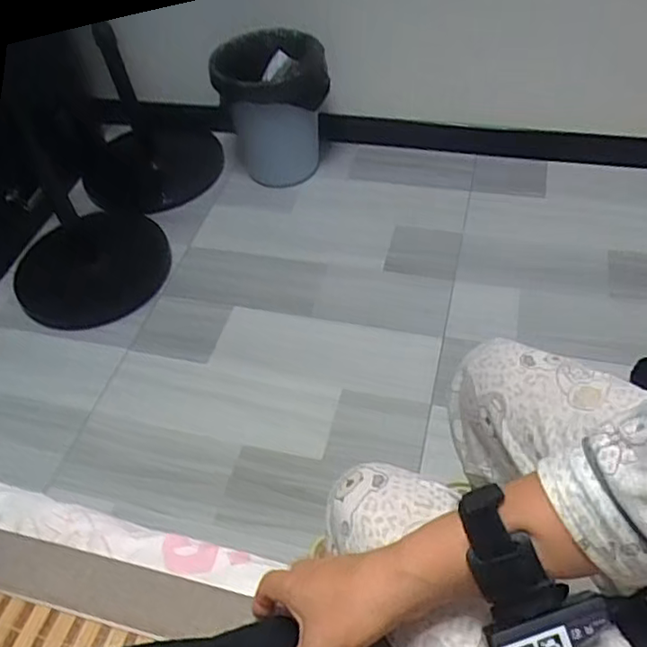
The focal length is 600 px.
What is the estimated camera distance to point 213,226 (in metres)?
1.43

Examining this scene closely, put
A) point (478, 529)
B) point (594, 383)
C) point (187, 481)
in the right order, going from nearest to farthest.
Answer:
point (478, 529)
point (594, 383)
point (187, 481)

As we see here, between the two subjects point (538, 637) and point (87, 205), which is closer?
point (538, 637)

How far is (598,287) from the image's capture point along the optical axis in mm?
1220

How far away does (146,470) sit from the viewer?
1.02 metres

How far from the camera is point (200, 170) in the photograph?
1.55 metres

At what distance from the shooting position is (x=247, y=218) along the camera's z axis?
141.7cm

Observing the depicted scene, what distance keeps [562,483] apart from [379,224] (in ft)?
3.56

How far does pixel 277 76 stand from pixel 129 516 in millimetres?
946

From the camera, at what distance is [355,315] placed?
1.23 meters

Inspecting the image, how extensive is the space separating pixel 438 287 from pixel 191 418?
0.56 m

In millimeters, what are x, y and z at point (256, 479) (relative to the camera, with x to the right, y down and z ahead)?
(-111, 259, 1004)

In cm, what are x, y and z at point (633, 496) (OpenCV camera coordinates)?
(15.0, 8.4, 29.2)

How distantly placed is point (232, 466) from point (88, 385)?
0.34 meters

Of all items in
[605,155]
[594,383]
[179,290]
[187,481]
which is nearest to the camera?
[594,383]

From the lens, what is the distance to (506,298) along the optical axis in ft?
3.98

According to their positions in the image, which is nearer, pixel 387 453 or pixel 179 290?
pixel 387 453

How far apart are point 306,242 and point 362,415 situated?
1.489 feet

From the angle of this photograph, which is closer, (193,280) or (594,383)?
(594,383)

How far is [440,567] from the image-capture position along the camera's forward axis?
0.34m

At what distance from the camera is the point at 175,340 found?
1212 millimetres

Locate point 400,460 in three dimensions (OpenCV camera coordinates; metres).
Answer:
(0.130, 0.232, 1.024)

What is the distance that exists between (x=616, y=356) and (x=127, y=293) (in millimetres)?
975
